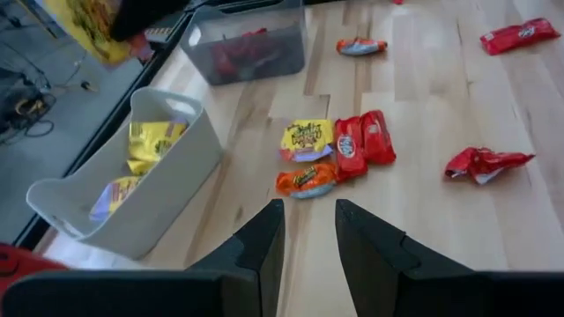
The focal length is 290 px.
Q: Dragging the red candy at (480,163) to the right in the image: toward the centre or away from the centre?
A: away from the centre
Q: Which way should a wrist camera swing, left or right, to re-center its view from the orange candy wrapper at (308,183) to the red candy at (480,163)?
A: right
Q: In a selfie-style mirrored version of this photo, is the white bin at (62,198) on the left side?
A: no
